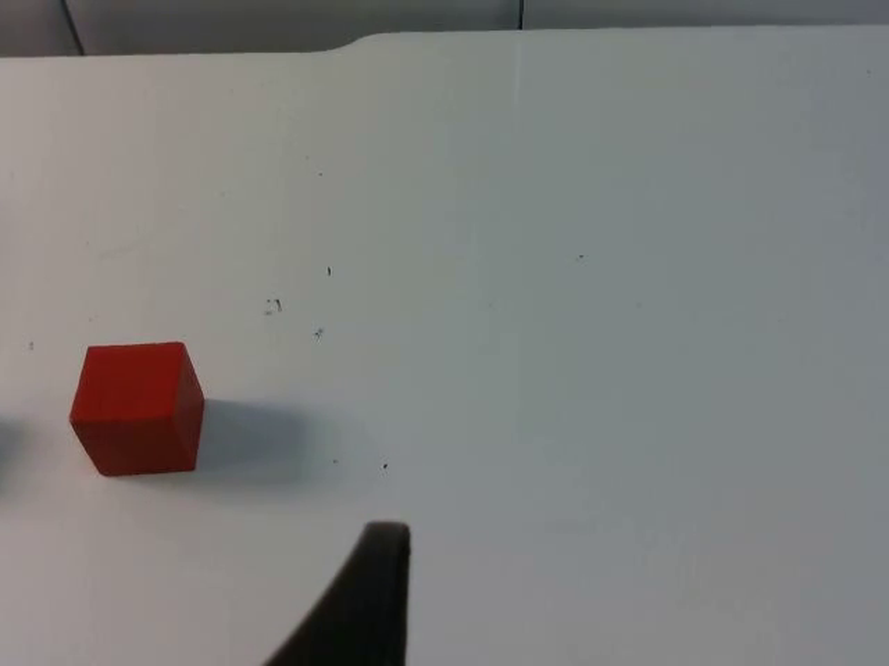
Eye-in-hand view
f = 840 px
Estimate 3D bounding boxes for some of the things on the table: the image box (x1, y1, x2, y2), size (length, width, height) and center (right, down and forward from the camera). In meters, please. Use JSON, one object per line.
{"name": "red cube", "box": [69, 343, 204, 476], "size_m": [0.053, 0.049, 0.052], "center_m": [-0.157, 0.043, 0.450]}

